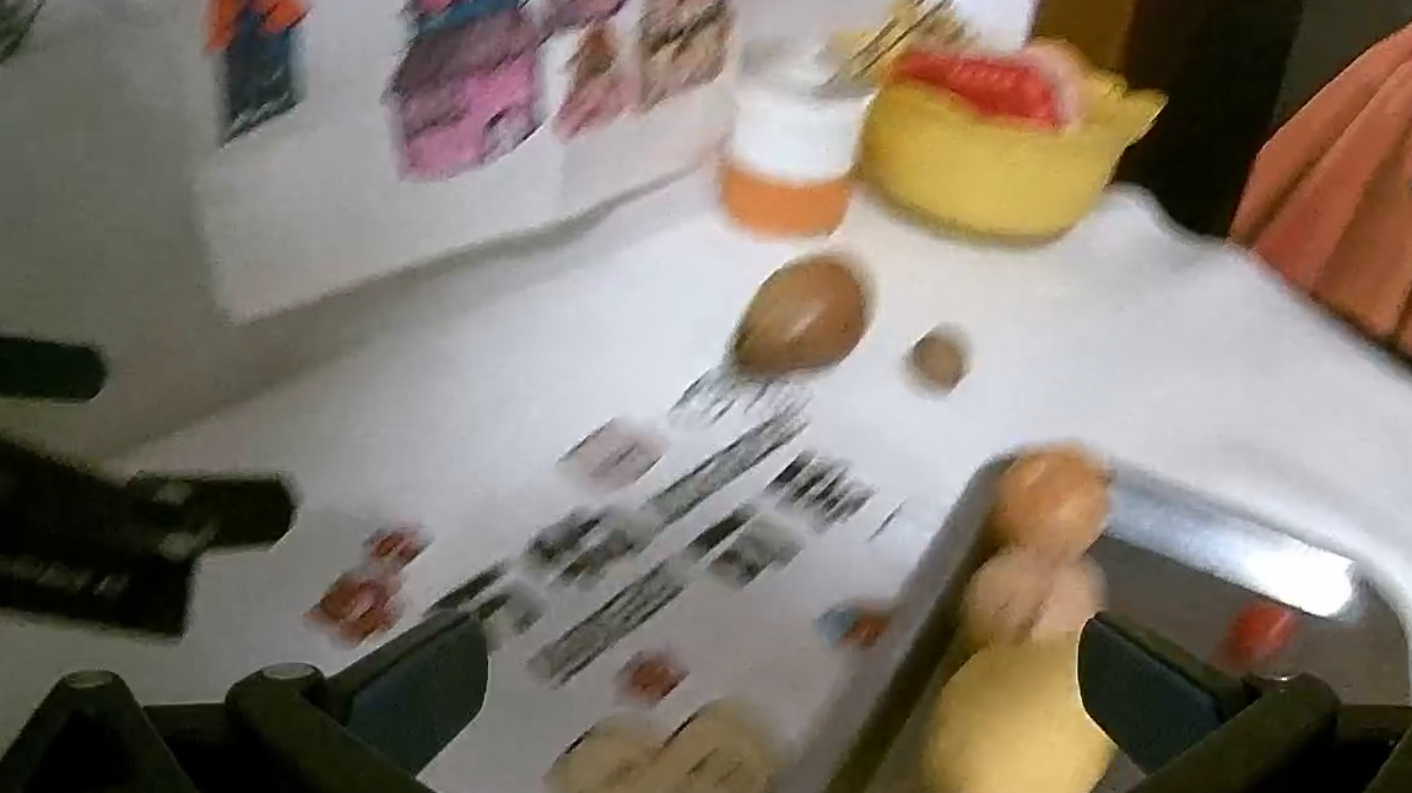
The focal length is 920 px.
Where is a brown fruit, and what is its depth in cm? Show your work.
Pixel: (810, 311)
Opposite edges: (733, 340), (873, 293)
Size in pixels = sqrt((873 - 733)^2 + (340 - 293)^2) = 148 px
Physical size ≈ 7.0 cm
Distance = focal length * physical size / size in pixels = 920 * 7.0 / 148 = 43.5 cm
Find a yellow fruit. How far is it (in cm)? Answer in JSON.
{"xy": [1018, 761], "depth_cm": 23.5}
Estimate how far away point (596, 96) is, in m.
0.439
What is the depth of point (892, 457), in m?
0.404
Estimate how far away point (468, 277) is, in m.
0.441
